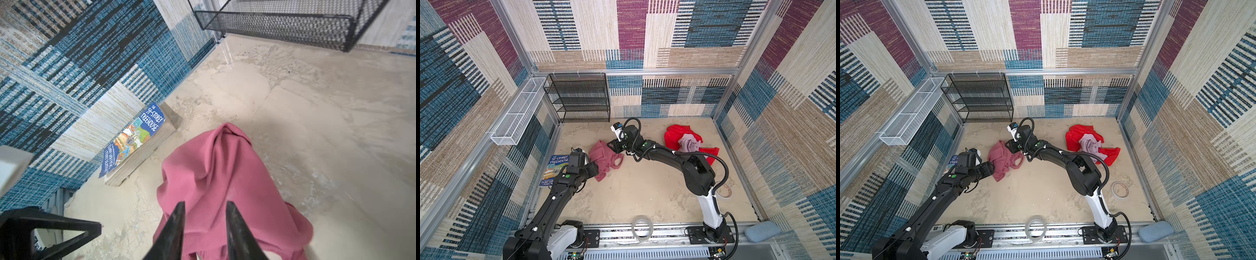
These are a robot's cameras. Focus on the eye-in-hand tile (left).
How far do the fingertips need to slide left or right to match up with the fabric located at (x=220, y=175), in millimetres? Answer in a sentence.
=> The TCP must translate sideways to align with the fabric located at (x=220, y=175), by 17 mm right.
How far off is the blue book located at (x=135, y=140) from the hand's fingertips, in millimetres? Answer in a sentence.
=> The gap between the jaw tips and the blue book located at (x=135, y=140) is about 325 mm.
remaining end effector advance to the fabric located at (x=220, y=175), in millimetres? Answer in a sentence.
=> Along the gripper's pointing direction, the fabric located at (x=220, y=175) lies ahead of the fingertips by 56 mm.
